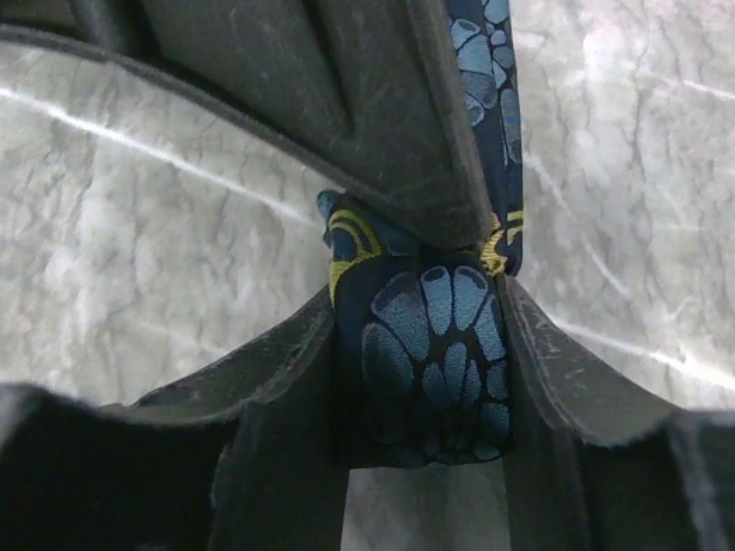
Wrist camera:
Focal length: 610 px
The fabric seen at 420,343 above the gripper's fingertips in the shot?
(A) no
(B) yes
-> A
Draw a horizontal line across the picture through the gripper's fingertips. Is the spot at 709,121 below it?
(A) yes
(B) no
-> B
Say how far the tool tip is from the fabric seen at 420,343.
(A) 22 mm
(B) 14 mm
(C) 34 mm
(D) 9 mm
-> C
